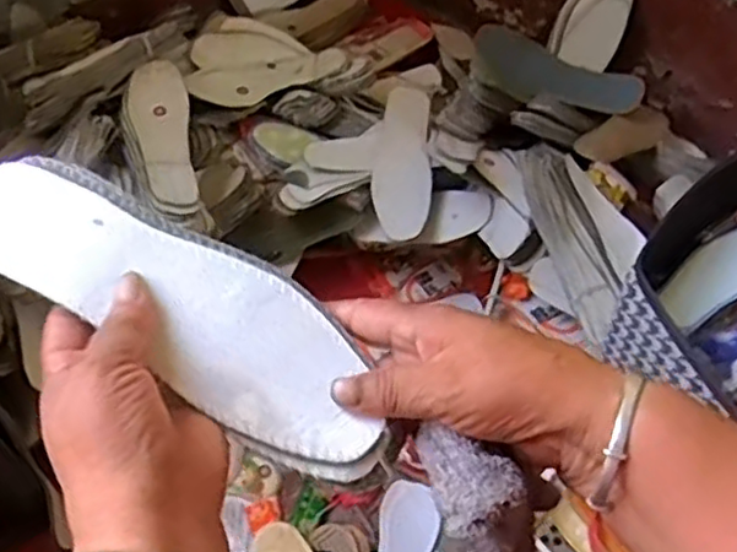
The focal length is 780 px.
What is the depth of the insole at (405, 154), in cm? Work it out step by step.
Edge pixels: (402, 85), (401, 242)
Actual span ≈ 19.4 cm
Span in pixels = √((402 − 401)² + (242 − 85)²) = 157 px
Depth = focal length × actual span / span in pixels = 780 × 19.4 / 157 = 96.4 cm
